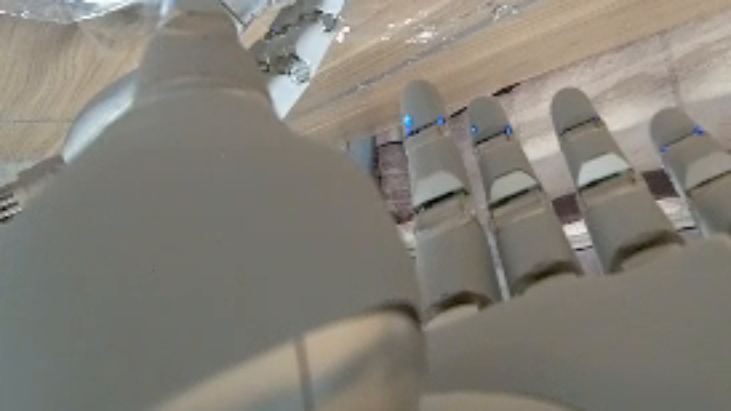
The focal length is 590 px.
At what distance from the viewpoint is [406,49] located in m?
0.590

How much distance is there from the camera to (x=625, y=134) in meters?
0.699

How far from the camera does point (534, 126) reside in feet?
2.670

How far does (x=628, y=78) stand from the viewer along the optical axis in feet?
2.265

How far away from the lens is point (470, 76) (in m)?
0.751

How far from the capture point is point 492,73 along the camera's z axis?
2.473 ft

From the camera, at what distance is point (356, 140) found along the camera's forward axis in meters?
1.141
